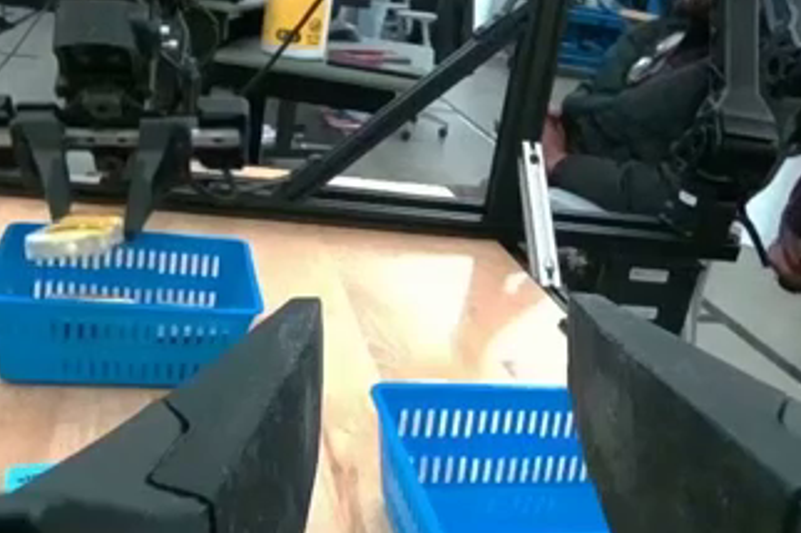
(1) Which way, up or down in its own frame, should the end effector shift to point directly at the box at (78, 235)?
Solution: down
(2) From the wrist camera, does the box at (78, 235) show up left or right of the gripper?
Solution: left
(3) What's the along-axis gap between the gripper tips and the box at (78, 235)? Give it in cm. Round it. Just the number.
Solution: 32
